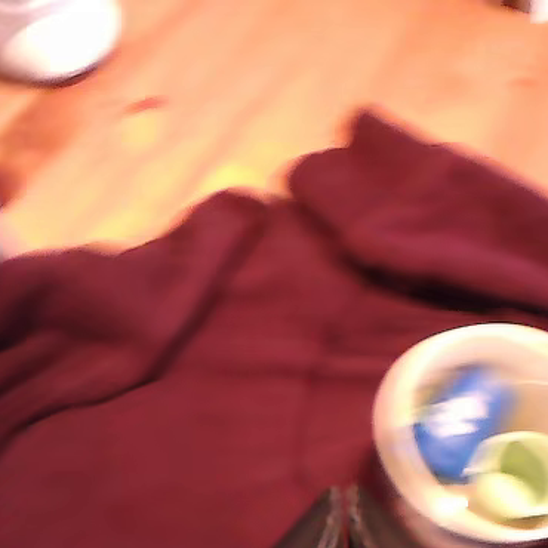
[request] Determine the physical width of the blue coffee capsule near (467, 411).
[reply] 0.026 m
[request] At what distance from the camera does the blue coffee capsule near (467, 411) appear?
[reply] 0.261 m
